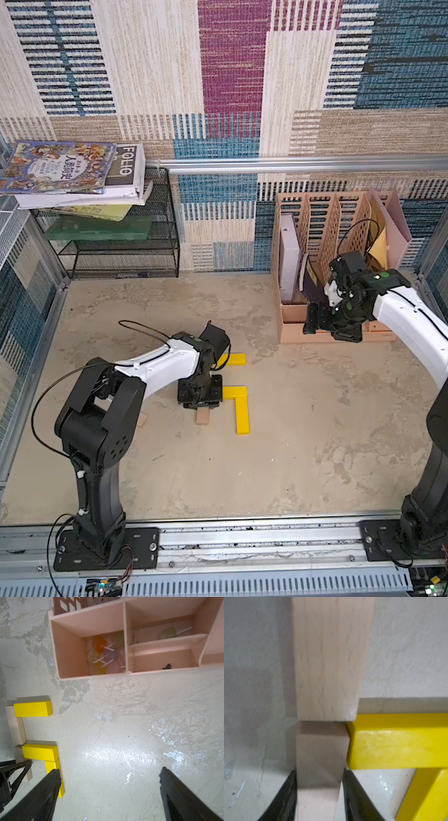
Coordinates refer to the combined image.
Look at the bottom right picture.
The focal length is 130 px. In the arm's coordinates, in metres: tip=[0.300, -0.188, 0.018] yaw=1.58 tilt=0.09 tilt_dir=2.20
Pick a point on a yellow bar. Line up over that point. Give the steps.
Yellow bar: pixel (421, 744)
Going straight down, the gripper lands at: (324, 777)
Gap right in the picture ≈ 0.053 m
Gap up in the picture ≈ 0.038 m
Picture right, in the arm's axes = (cos(yaw), sin(yaw)) = (cos(1.58), sin(1.58)) = (-0.009, 1.000)
Picture up, in the arm's axes = (-sin(yaw), cos(yaw)) = (-1.000, -0.009)
Move = gap right * picture right + gap up * picture up = 0.053 * (-0.009, 1.000) + 0.038 * (-1.000, -0.009) = (-0.038, 0.053) m
New position = tip + move = (0.300, -0.188) + (-0.038, 0.053) = (0.262, -0.135) m
Length of the move = sqrt((-0.038)^2 + 0.053^2) = 0.065 m
Already lined up (within 0.02 m)? 0.065 >= 0.02, so no
